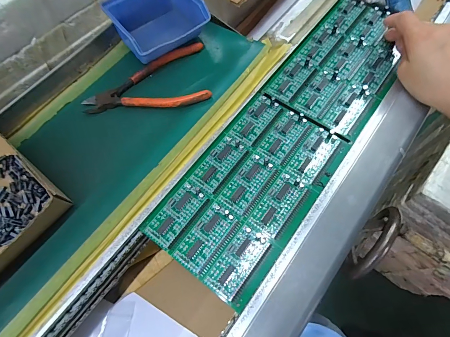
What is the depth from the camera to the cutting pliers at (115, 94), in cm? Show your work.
Edge pixels: (84, 111), (203, 44)
Actual span across the view ≈ 16.7 cm
Span in the image = √((203 - 84)² + (111 - 44)²) = 137 px
Focal length ≈ 280 px
Depth = focal length · actual span / span in the image = 280 · 16.7 / 137 = 34.1 cm
